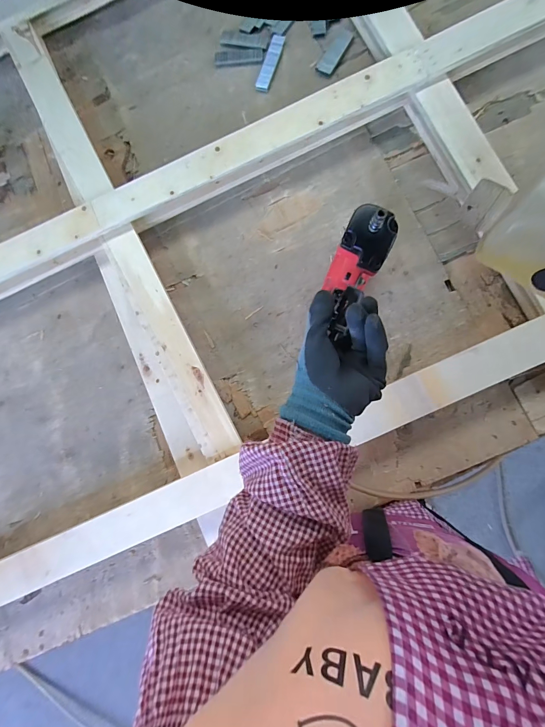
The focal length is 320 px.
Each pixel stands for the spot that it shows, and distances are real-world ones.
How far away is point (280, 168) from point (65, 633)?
99.4 cm

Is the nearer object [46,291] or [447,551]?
[447,551]

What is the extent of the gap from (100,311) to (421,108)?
75.0 cm

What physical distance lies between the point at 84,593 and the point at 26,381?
0.426 meters

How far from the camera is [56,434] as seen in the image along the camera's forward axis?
0.646 meters

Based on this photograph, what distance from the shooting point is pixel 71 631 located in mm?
591

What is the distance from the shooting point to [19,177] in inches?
28.84

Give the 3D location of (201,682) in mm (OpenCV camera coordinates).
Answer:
(-44, 200, 201)

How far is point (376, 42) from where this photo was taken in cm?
66.0

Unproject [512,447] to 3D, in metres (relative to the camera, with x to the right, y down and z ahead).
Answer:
(0.429, 0.151, 0.574)

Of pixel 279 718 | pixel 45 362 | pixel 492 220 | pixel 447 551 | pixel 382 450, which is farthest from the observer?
pixel 45 362

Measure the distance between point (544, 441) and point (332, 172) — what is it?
1211 mm

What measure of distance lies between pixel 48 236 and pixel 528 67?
1.018 metres

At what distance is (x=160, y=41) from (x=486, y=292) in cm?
91.3

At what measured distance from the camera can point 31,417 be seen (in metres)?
0.652

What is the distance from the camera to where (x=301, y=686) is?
0.505 ft

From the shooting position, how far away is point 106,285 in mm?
660

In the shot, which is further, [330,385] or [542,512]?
[542,512]

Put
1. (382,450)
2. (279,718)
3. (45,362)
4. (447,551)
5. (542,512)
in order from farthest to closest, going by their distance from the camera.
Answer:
(542,512), (45,362), (382,450), (447,551), (279,718)

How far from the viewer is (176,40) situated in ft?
2.421

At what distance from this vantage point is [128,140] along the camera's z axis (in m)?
0.722

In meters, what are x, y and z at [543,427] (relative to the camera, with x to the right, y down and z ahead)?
(0.483, 0.114, 0.572)

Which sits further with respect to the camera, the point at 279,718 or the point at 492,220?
the point at 492,220
